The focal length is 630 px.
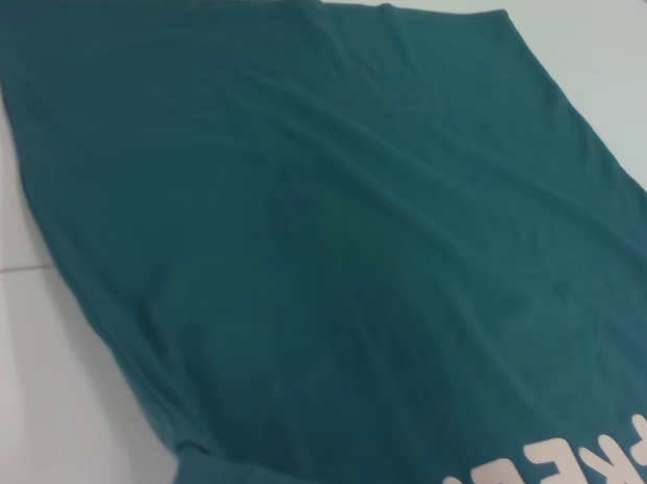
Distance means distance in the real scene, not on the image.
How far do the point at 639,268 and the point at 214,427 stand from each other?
0.367m

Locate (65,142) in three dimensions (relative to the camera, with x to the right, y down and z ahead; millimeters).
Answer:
(-169, -65, 417)

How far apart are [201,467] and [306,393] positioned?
71 millimetres

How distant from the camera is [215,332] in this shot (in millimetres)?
361

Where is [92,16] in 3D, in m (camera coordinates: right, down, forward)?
(-0.184, -0.180, 0.508)

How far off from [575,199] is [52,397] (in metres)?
0.435

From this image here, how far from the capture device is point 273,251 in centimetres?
41.2

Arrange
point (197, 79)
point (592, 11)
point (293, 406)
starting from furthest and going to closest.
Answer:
point (592, 11) > point (197, 79) > point (293, 406)

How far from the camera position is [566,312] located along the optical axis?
45.7 centimetres

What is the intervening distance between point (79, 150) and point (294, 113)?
0.171m

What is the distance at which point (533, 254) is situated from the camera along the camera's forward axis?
486 millimetres

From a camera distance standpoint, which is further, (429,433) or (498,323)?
(498,323)

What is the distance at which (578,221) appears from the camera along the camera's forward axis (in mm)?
529

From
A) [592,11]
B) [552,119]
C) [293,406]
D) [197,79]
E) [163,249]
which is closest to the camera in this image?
[293,406]

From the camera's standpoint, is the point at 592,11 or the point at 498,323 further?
the point at 592,11

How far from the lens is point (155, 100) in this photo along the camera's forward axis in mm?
470

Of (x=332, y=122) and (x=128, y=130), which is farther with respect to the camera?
(x=332, y=122)

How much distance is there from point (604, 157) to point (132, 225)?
43.9 centimetres

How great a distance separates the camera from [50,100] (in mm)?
436

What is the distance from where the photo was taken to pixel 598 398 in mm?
415

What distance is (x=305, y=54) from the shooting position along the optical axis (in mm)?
566

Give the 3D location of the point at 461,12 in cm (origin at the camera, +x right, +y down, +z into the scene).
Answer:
(15.3, -25.5, 71.2)

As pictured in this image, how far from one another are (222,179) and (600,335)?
0.944 ft
